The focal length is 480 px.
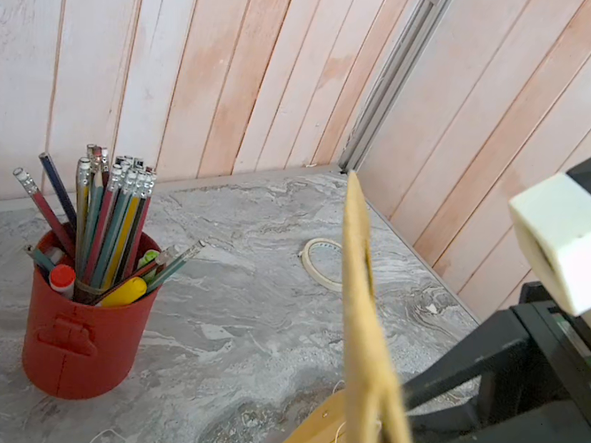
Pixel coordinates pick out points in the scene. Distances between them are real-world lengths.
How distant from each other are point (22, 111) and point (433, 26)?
614mm

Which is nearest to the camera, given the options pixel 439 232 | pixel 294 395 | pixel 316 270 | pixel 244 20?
pixel 294 395

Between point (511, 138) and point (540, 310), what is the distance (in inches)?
25.05

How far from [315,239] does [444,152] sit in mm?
296

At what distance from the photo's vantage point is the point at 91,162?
0.390m

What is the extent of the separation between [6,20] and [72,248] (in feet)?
0.724

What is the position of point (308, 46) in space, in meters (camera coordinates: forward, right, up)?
(0.724, 0.023, 0.246)

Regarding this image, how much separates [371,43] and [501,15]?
0.700 feet

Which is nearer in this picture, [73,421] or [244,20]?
[73,421]

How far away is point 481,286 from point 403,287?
0.611 feet

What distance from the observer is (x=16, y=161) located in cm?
57.3

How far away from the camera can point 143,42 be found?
57.3cm

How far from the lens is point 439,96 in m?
0.825

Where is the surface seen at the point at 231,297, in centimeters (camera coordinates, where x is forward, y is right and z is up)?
(58.8, -7.1, -8.5)

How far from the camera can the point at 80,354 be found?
1.323 feet

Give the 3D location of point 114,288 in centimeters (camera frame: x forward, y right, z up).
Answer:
(38.8, -13.4, -4.8)

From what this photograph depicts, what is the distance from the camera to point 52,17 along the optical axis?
19.76 inches

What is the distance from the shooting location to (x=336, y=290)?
667 mm

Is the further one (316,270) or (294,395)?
(316,270)

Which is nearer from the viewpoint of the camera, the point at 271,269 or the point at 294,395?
the point at 294,395

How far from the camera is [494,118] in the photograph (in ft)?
2.512

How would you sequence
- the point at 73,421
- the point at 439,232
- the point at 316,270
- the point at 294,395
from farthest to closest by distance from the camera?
the point at 439,232 → the point at 316,270 → the point at 294,395 → the point at 73,421

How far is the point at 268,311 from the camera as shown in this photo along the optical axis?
595mm
